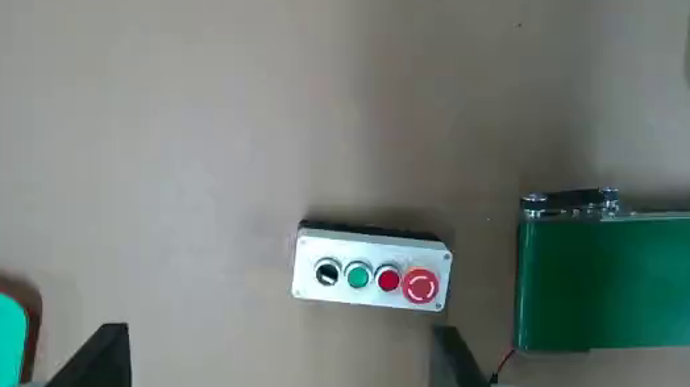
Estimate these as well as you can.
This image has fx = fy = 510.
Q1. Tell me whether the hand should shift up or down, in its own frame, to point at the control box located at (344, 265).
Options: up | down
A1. down

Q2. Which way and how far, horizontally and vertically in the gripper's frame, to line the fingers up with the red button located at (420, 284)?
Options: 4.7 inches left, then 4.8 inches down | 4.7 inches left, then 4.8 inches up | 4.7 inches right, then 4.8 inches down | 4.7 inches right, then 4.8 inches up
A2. 4.7 inches right, then 4.8 inches down

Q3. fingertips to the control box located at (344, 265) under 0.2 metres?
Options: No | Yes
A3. No

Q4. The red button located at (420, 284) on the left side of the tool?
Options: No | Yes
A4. No

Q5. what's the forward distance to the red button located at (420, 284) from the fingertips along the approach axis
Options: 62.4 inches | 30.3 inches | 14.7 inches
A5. 14.7 inches

